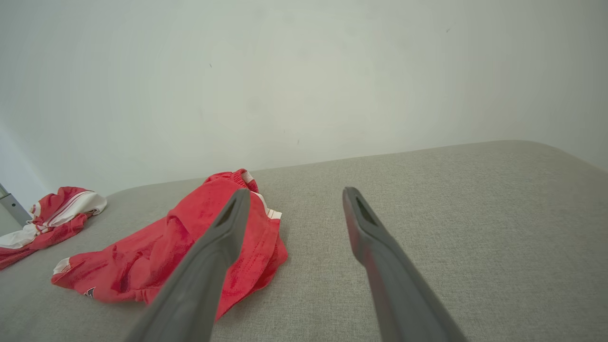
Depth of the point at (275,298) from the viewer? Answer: 22.9 cm
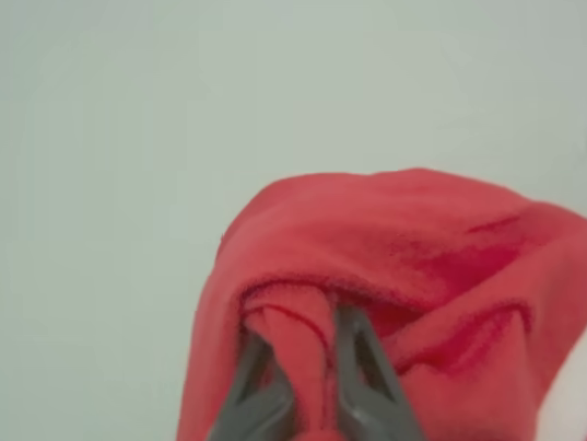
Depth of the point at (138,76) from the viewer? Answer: 41.6 cm
